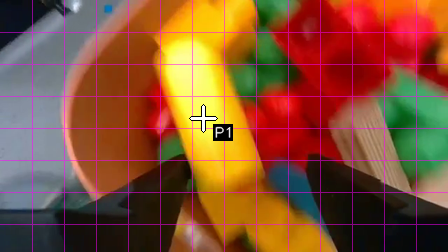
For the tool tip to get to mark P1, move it 2 centimeters left, 2 centimeters up and 1 centimeter forward.
